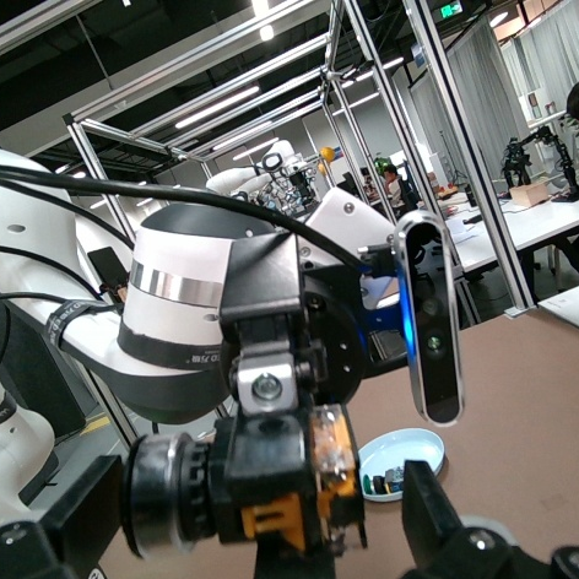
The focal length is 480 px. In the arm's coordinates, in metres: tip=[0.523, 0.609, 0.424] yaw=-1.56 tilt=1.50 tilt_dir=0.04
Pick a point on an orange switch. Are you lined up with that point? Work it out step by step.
Orange switch: at (291, 520)
Going straight down, the gripper lands at: (267, 469)
Error right in the picture ≈ 0.008 m
Error up in the picture ≈ -0.026 m
Picture right, in the arm's axes = (cos(yaw), sin(yaw)) = (cos(-1.56), sin(-1.56)) = (0.011, -1.000)
Picture up, in the arm's axes = (-sin(yaw), cos(yaw)) = (1.000, 0.011)
Move = error right × picture right + error up × picture up = 0.008 × (0.011, -1.000) + (-0.026) × (1.000, 0.011) = (-0.026, -0.008) m
Goal = tip + move = (0.523, 0.609) + (-0.026, -0.008) = (0.497, 0.601) m
Distance to move = √((-0.026)² + (-0.008)²) = 0.027 m
Lined up (within 0.02 m)? 0.027 ≥ 0.02, so no
